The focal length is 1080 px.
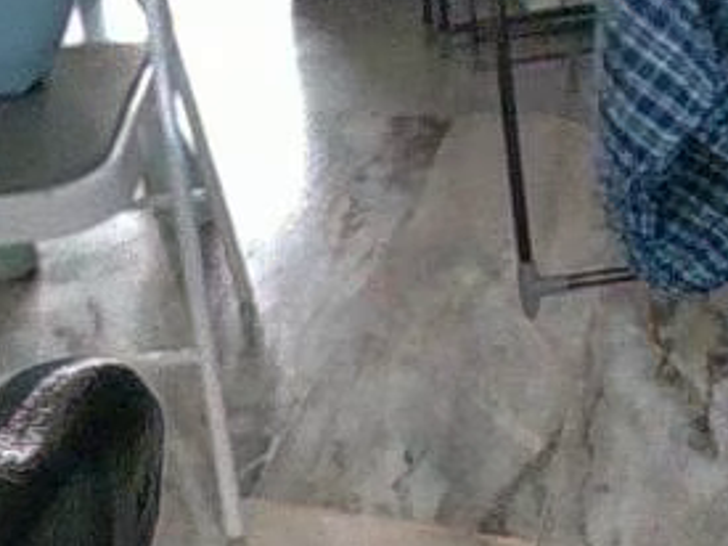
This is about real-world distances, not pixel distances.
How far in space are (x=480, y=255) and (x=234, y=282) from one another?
0.301 meters

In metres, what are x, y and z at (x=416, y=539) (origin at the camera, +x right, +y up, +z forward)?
(0.049, -0.249, 0.984)

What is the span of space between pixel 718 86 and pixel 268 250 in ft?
2.517

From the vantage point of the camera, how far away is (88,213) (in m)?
0.838

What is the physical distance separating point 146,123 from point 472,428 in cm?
43.4

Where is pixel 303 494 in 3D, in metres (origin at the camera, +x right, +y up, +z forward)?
(-0.059, -0.217, 1.041)

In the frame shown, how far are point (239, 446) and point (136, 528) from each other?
3.350 ft

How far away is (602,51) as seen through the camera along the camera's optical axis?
27.40 inches

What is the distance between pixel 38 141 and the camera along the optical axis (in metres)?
0.871

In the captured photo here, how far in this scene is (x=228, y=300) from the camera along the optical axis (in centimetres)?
130.0

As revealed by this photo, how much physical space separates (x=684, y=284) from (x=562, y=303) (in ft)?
1.598

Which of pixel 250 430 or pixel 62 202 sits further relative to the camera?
pixel 250 430

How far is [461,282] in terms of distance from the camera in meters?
1.285

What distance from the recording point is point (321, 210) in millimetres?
1433

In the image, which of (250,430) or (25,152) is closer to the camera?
(25,152)

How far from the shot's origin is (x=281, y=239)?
4.560ft

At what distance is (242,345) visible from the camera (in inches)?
48.28

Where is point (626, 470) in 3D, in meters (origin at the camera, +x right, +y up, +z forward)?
(0.257, -0.194, 1.025)

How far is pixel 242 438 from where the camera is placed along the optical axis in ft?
3.638
